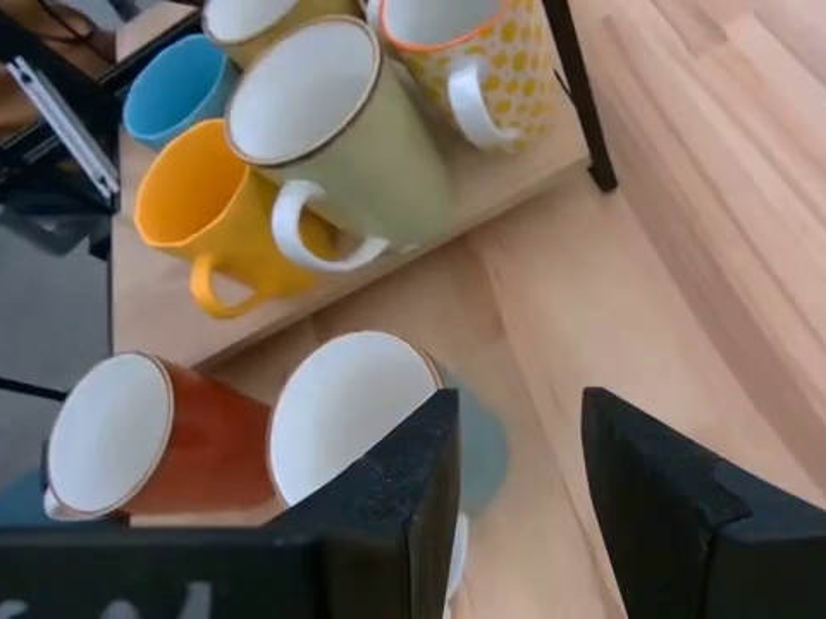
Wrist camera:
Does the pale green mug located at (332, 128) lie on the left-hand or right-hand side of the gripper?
left
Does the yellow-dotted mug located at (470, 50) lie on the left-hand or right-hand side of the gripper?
left
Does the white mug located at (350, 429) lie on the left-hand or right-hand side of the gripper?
left
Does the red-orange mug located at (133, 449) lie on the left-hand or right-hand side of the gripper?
left
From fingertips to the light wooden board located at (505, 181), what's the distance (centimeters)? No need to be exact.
28
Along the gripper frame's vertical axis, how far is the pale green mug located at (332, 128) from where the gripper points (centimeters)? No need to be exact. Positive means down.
-4
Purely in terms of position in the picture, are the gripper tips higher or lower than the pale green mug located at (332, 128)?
Lower.
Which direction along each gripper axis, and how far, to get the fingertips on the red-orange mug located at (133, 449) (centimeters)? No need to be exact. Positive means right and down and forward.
[-19, 12, 16]
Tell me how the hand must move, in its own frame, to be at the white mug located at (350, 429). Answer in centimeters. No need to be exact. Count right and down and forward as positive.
[-7, 9, 14]
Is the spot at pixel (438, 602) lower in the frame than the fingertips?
Yes.
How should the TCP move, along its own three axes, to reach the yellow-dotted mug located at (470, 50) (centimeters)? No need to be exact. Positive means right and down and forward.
[-1, -8, 21]
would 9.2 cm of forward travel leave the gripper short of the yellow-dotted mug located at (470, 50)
Yes.
